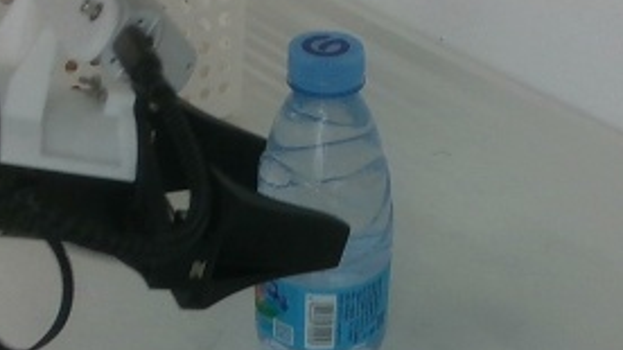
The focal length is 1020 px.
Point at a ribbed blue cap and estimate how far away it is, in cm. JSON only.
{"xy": [328, 53], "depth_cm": 40.7}
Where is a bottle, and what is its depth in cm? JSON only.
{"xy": [323, 161], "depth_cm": 42.4}
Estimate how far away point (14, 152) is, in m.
0.355
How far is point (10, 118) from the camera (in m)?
0.354
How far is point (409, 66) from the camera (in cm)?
77.4
